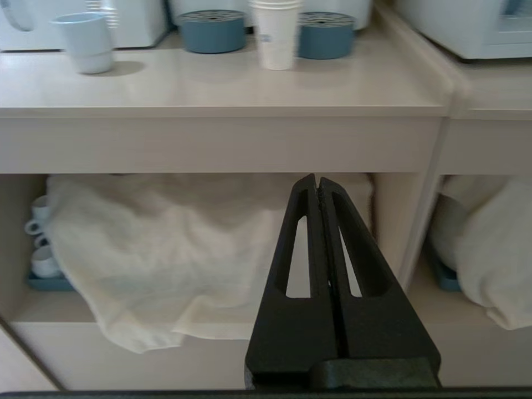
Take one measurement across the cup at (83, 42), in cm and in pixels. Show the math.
Real span ≈ 6.8 cm
Opposite edges: (64, 49), (110, 35)
Span in pixels = √((110 − 64)² + (49 − 35)²) = 48 px
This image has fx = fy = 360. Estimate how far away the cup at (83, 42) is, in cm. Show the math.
Depth = focal length × real span ÷ span in pixels = 360 × 6.8 ÷ 48 = 51.0 cm
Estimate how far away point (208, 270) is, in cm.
76.8
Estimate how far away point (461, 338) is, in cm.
80.0
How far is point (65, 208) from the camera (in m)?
0.784
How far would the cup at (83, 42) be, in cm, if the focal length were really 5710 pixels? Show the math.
Depth = focal length × real span ÷ span in pixels = 5710 × 6.8 ÷ 48 = 808.9 cm
